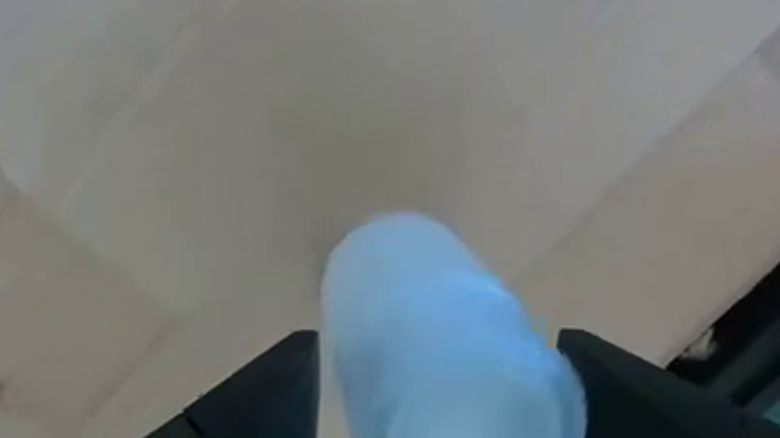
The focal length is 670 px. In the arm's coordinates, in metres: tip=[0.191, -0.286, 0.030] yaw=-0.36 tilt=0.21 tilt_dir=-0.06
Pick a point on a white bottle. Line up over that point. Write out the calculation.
White bottle: pixel (463, 396)
Spot straight below the gripper: (433, 362)
Error right in the picture ~ -0.002 m
Error up in the picture ~ 0.006 m, ignoring height (the point only appears below the landing spot because of the viewpoint)
Picture right, in the arm's axes = (cos(yaw), sin(yaw)) = (cos(-0.36), sin(-0.36)) = (0.936, -0.352)
Picture up, in the arm's axes = (-sin(yaw), cos(yaw)) = (0.352, 0.936)
Move = error right * picture right + error up * picture up = -0.002 * (0.936, -0.352) + 0.006 * (0.352, 0.936) = (0.000, 0.006) m
Goal = tip + move = (0.191, -0.286) + (0.000, 0.006) = (0.191, -0.280) m
Length of the move = sqrt(0.000**2 + 0.006**2) = 0.006 m
Lined up before moving (within 0.02 m)? 0.006 < 0.02, so yes
